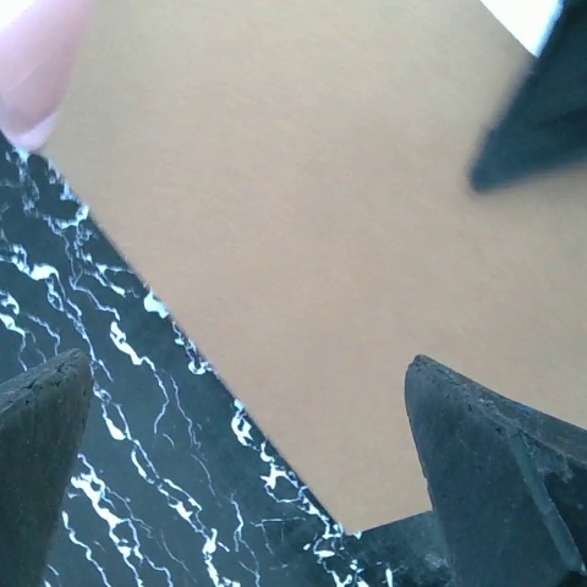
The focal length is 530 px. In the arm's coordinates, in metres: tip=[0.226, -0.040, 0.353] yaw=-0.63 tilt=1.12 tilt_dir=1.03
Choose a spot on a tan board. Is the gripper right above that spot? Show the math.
Tan board: at (273, 122)
Going straight down, the gripper lands at: (307, 399)
Gap right in the picture: about -0.009 m
Gap up in the picture: about 0.153 m
Picture right, in the arm's axes = (cos(yaw), sin(yaw)) = (cos(-0.63), sin(-0.63)) = (0.808, -0.589)
Picture up, in the arm's axes = (-sin(yaw), cos(yaw)) = (0.589, 0.808)
Move = gap right * picture right + gap up * picture up = -0.009 * (0.808, -0.589) + 0.153 * (0.589, 0.808) = (0.083, 0.129) m
New position = tip + move = (0.226, -0.040) + (0.083, 0.129) = (0.309, 0.089) m
Length of the move = sqrt(0.083^2 + 0.129^2) = 0.153 m
Lined up (within 0.02 m)? 0.153 >= 0.02, so no
